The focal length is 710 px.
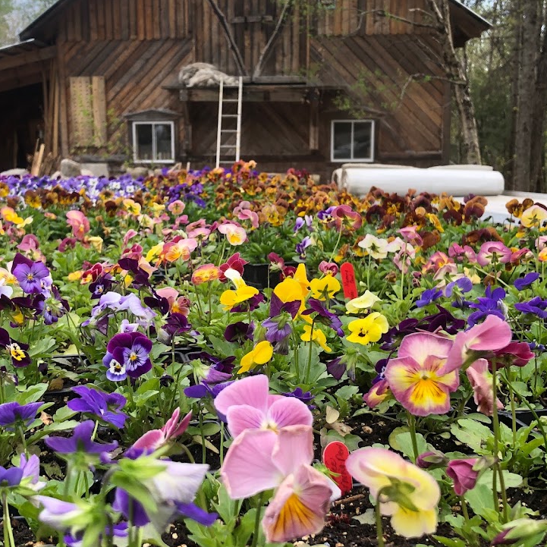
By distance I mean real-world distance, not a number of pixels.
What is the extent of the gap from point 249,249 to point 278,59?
10867 mm

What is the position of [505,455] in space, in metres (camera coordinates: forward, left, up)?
(1.64, -0.53, -0.41)

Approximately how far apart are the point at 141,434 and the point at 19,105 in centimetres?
1802

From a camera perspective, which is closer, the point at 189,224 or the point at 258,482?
the point at 258,482

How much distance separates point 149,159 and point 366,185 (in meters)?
7.16

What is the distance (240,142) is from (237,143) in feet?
1.62

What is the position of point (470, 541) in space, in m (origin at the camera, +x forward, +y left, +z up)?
(1.29, -0.35, -0.48)

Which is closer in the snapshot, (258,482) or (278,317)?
(258,482)

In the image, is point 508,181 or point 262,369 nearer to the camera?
point 262,369

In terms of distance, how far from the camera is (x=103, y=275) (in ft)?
7.37

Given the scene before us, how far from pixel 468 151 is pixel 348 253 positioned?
1015cm

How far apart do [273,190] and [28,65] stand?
11511 millimetres

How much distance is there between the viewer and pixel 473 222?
14.2 feet

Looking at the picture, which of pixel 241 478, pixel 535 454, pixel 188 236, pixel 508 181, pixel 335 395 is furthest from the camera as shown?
pixel 508 181

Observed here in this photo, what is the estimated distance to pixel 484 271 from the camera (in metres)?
2.78

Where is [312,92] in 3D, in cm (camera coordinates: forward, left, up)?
(1373, -74, 350)

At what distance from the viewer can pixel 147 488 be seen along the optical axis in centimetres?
71

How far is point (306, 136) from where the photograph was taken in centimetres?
1450

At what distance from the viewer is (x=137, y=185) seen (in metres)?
7.16

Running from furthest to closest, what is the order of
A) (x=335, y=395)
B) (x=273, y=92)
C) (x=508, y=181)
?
(x=508, y=181) → (x=273, y=92) → (x=335, y=395)

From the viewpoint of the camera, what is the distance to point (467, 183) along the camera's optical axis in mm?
9307

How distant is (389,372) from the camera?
3.85 ft

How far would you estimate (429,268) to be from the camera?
289cm
